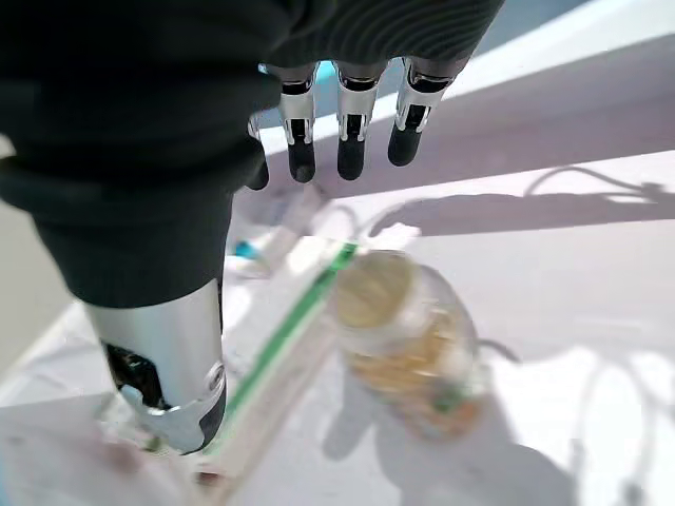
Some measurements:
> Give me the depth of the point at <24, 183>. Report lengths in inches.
The camera is 1.8 in from the point at <24, 183>.
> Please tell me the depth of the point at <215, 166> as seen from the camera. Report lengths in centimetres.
The point at <215, 166> sits about 5.4 cm away.
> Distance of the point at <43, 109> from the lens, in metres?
0.041 m or so.
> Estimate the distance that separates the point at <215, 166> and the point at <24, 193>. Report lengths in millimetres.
Approximately 27 mm.
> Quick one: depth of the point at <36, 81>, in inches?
1.6 in from the camera.
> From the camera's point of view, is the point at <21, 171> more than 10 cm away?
nope
